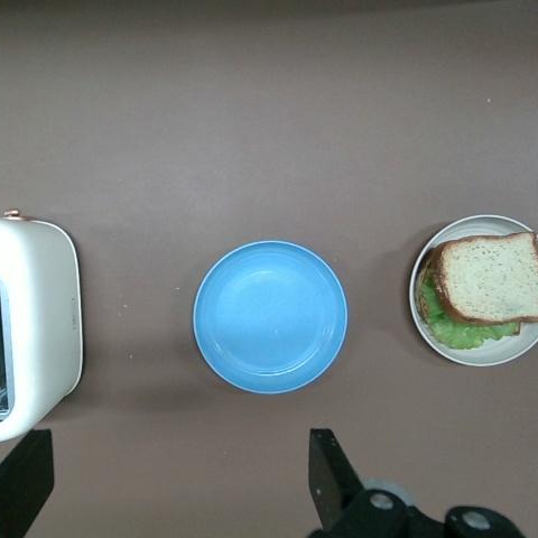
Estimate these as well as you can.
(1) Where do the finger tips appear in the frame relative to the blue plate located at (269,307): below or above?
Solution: Below.
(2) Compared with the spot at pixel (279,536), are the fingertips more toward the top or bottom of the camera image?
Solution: Top.
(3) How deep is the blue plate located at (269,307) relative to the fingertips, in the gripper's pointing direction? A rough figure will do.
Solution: 413 millimeters.
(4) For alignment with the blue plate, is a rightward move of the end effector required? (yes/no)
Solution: Yes.
